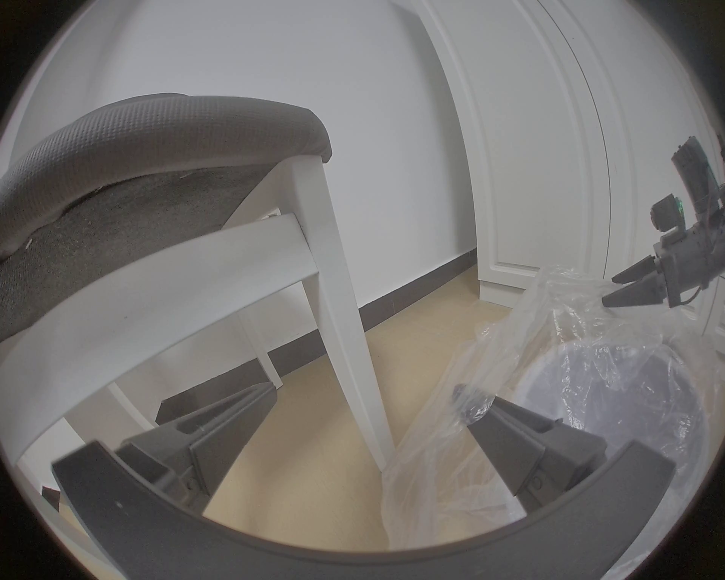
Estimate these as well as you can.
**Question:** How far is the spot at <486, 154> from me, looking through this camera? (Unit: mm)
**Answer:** ~439 mm

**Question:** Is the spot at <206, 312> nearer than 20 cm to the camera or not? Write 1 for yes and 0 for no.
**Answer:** 1

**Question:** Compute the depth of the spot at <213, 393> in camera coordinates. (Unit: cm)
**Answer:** ~42.0 cm

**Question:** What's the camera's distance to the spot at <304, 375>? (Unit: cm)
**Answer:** ~52.2 cm

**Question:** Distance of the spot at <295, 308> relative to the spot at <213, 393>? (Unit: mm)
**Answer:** ~341 mm

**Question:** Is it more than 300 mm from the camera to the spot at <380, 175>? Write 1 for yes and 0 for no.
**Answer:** 1

